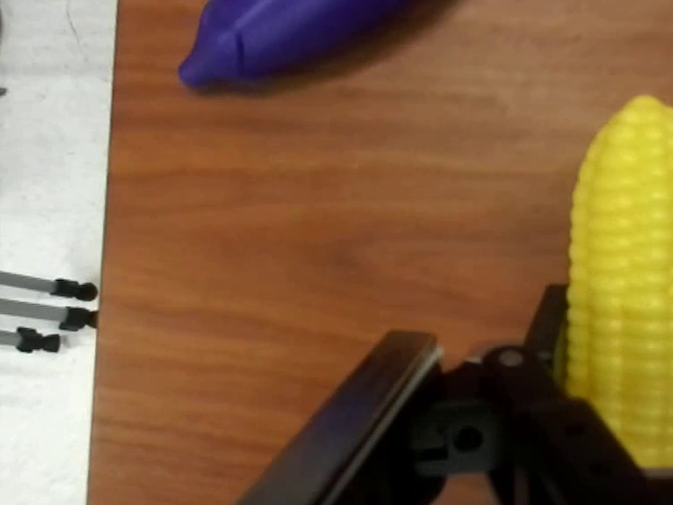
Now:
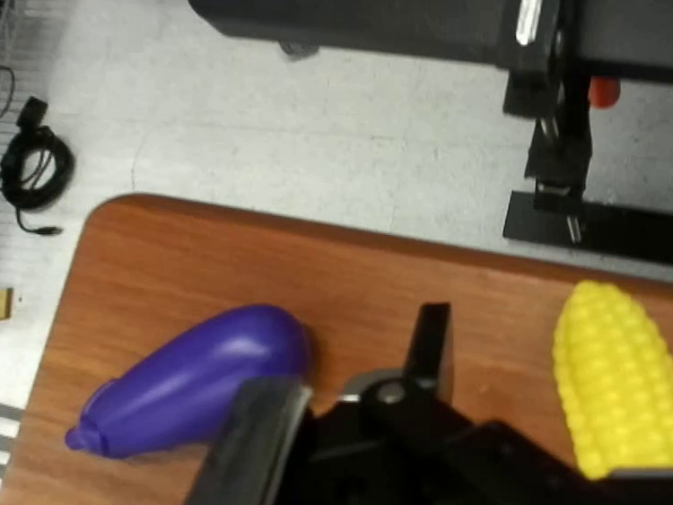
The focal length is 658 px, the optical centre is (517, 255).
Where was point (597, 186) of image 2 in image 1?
out of view
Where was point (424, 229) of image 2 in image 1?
hidden
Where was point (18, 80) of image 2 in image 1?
out of view
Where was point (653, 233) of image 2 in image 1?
hidden
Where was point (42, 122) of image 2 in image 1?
out of view
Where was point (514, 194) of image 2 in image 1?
out of view
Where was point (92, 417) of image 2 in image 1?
[215, 27]
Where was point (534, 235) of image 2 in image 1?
hidden
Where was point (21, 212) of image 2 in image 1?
out of view
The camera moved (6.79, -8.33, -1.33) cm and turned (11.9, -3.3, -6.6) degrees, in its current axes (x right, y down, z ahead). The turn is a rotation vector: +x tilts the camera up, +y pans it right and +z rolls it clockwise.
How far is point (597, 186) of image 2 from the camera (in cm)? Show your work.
In image 1: out of view, so can't triangulate
Depth by eye ~ 101.2 cm
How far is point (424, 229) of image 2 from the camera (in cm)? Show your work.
In image 1: hidden, so can't triangulate
Depth by eye ~ 106.1 cm
